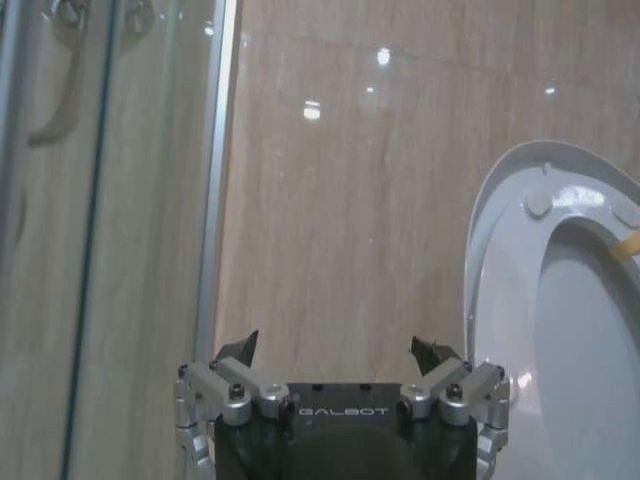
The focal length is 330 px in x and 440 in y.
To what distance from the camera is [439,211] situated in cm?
73.6

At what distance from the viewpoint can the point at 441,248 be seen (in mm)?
731

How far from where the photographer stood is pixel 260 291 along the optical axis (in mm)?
702

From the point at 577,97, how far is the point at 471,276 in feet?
1.995

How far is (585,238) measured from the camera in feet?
1.514

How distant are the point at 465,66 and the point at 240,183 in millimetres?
556

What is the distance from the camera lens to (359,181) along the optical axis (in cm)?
72.9

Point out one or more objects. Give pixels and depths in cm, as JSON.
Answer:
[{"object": "raised lid", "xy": [500, 220], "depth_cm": 44.5}]

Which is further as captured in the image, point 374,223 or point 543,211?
point 374,223

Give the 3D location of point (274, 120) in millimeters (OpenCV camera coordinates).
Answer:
(-112, -210, 724)

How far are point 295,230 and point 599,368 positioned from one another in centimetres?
53.8

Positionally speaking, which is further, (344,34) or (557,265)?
(344,34)

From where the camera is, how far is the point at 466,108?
0.753 m

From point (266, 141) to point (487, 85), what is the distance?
52.3 cm

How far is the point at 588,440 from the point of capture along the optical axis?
1.369 feet

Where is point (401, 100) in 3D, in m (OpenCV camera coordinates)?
(0.176, -0.250, 0.743)

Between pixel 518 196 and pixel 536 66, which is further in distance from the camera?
pixel 536 66

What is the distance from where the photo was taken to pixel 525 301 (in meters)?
0.415
